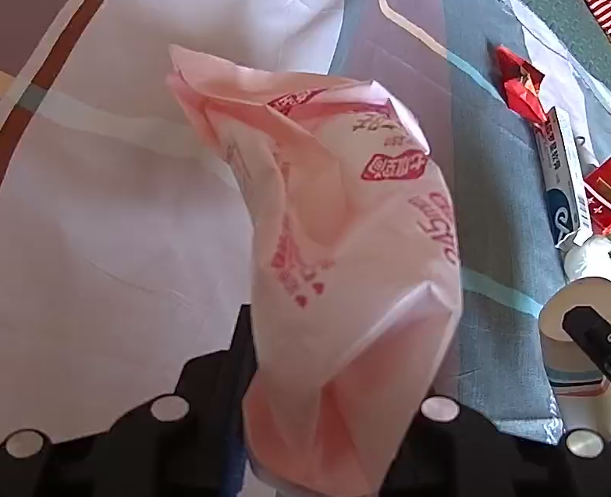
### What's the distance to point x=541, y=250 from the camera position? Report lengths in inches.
14.9 inches

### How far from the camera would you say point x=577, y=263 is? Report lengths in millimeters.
372 millimeters

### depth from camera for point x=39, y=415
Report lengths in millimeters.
150 millimeters

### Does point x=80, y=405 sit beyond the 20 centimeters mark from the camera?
No

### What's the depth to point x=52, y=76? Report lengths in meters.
0.186 meters

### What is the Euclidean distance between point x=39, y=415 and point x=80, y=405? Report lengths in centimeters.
1.7 centimeters

